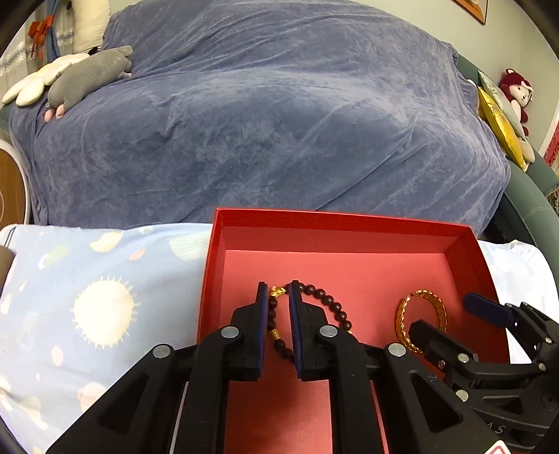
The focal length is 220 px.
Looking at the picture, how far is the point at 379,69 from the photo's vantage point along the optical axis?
0.71m

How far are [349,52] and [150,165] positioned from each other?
86.7 cm

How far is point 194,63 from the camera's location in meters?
0.66

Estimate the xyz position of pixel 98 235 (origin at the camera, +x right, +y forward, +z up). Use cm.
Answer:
(-18.6, 17.2, -0.7)

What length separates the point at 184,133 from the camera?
1.660ft

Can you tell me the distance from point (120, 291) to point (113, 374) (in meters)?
0.07

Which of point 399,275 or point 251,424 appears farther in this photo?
point 399,275

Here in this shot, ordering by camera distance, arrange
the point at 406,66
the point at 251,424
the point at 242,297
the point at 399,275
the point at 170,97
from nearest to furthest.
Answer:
the point at 251,424 → the point at 242,297 → the point at 399,275 → the point at 170,97 → the point at 406,66

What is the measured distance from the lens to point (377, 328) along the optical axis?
151mm

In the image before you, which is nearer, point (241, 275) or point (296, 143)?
point (241, 275)

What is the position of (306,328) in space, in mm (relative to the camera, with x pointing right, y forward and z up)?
(11, 81, -40)

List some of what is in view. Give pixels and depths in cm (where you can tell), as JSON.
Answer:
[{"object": "blue-grey velvet cover", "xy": [277, 119], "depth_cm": 51.0}, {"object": "grey soft toy", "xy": [87, 76]}, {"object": "light blue cloth", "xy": [98, 280], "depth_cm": 14.4}]

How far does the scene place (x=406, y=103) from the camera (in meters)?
0.63

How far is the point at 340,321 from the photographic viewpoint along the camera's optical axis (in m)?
0.15

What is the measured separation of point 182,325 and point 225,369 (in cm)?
10.0

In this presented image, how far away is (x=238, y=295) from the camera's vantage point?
0.16 metres

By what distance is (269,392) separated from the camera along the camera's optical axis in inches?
4.65

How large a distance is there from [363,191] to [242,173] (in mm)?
351
